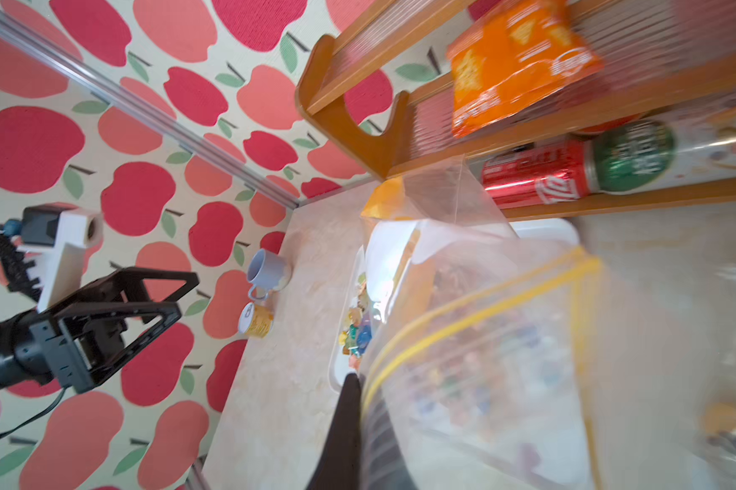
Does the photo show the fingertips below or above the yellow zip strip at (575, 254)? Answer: Below.
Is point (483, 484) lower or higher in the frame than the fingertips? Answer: Lower.
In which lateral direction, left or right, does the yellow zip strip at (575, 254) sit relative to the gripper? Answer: Right.
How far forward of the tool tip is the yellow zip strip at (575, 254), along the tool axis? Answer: 0.220 metres.
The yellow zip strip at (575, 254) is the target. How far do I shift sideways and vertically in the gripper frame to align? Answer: Right: 0.250 metres / down: 0.082 metres.
